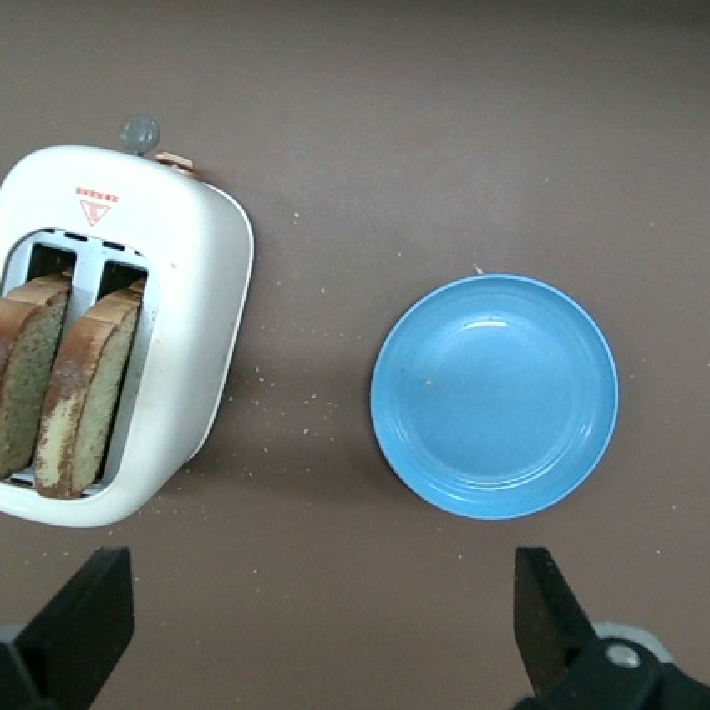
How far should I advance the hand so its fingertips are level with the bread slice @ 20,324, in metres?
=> 0.15
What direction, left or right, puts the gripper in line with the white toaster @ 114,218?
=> left
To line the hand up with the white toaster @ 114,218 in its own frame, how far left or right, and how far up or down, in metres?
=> 0.13 to the left / 0.10 up
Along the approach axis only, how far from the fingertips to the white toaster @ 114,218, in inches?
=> 8
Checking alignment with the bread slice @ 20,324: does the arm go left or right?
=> left
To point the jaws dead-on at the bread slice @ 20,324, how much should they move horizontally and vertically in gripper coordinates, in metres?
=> 0.16 to the left / 0.04 up
